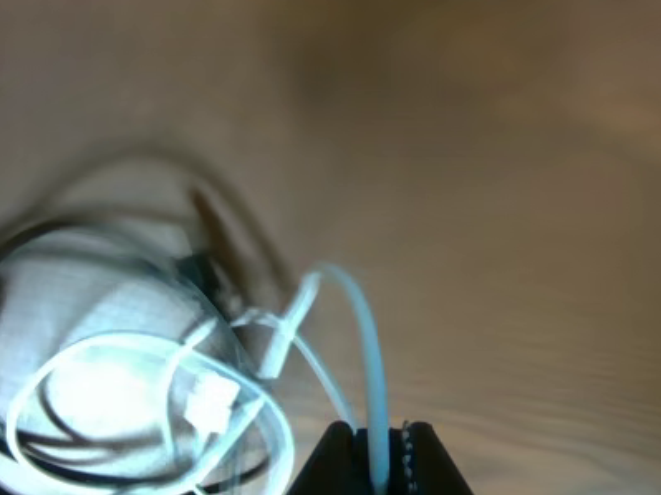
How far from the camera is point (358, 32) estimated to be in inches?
8.87

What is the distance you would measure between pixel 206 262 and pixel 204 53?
0.083 m

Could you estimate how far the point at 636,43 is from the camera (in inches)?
9.85

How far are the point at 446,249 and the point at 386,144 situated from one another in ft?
0.187

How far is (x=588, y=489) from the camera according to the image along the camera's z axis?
298 millimetres

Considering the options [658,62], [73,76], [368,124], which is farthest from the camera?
[658,62]

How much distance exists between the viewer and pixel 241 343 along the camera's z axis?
242 millimetres

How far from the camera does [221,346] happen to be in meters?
0.240

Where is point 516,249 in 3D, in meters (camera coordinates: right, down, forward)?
(0.092, 0.001, 0.259)

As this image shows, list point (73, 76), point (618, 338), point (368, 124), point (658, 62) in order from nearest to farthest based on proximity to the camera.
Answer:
point (73, 76) → point (368, 124) → point (658, 62) → point (618, 338)

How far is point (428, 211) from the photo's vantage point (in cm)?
24.7

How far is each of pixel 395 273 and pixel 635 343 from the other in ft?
0.496

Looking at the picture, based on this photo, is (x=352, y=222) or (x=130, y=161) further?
(x=352, y=222)

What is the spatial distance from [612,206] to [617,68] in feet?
0.222

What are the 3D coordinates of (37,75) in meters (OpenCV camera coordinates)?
(-0.106, -0.063, 0.208)

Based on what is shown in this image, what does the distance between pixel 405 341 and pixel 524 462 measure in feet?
0.349

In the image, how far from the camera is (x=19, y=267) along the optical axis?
21.9 cm

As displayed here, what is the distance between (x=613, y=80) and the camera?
0.252 meters

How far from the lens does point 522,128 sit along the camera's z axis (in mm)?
248

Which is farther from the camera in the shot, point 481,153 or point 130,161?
point 481,153

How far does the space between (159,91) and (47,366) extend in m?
0.120

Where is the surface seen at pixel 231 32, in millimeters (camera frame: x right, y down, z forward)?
(-38, -84, 217)
